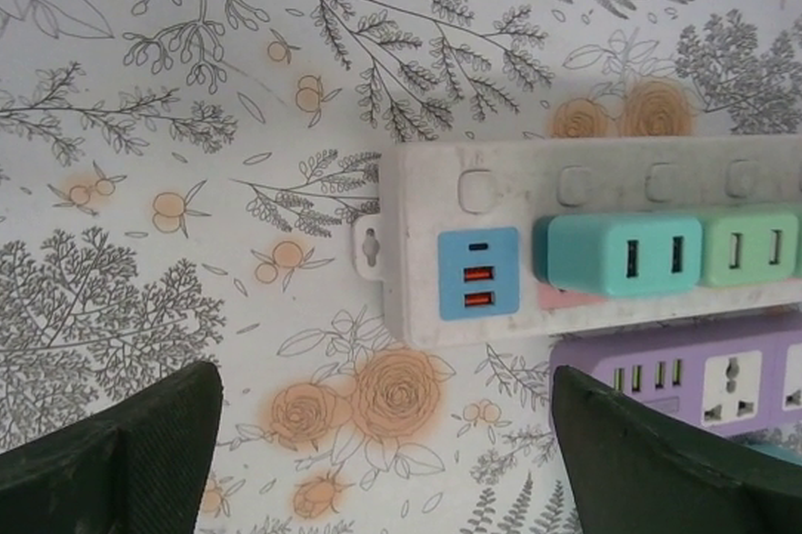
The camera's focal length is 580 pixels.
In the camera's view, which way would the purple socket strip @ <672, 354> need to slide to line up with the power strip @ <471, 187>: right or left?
Left.
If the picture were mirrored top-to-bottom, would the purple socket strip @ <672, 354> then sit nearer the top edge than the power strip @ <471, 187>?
Yes.
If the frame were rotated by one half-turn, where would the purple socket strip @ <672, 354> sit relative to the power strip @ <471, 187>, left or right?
Left.
